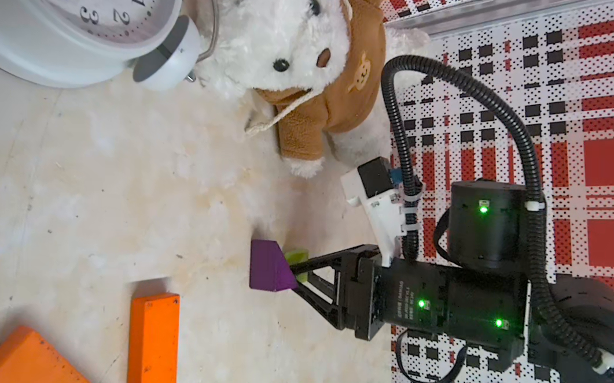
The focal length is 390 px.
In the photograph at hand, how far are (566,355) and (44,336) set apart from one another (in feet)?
1.078

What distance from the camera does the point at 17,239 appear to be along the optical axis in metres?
0.190

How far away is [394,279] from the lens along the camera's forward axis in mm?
350

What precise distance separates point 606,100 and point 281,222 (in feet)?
1.787

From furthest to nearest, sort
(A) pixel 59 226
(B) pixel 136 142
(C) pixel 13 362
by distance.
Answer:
(B) pixel 136 142
(A) pixel 59 226
(C) pixel 13 362

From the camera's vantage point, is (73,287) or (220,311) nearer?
(73,287)

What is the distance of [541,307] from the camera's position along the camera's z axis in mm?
290

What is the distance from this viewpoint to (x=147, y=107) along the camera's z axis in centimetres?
25.9

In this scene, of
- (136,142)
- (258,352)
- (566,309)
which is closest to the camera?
(136,142)

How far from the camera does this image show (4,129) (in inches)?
7.33

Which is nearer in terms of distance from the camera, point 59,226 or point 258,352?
point 59,226

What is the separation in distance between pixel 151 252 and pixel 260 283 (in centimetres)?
11.6

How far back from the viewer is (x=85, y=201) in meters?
0.222

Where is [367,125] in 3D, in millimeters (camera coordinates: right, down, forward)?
(67, -70, 444)

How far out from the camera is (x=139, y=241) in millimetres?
253

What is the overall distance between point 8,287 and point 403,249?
0.306m

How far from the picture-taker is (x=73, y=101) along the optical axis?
0.216 meters

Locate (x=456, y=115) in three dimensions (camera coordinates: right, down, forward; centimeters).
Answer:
(26.6, -12.7, 70.8)

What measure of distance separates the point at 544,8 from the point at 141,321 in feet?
2.346

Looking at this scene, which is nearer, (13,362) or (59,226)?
(13,362)

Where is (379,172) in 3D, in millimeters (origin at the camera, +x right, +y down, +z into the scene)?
(67, -17, 367)

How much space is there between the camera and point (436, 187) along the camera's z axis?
716mm

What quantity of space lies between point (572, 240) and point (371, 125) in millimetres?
397
